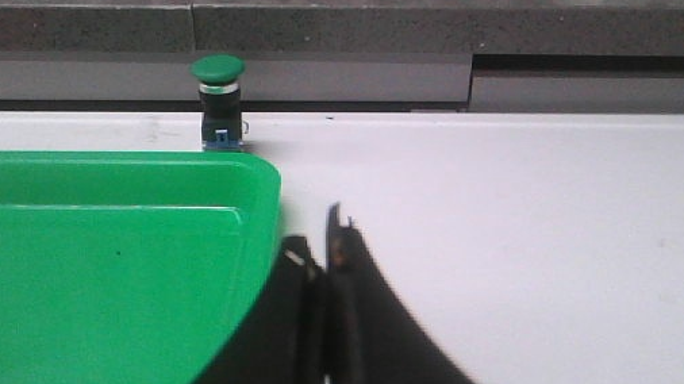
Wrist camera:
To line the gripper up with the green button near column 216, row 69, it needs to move 2.8 inches to the left.
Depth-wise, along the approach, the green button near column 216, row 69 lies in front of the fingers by 13.4 inches.
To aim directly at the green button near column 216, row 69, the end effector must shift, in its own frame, down.
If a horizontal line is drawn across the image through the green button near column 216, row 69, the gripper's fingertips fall below it.
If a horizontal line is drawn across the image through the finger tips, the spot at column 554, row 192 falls above it.
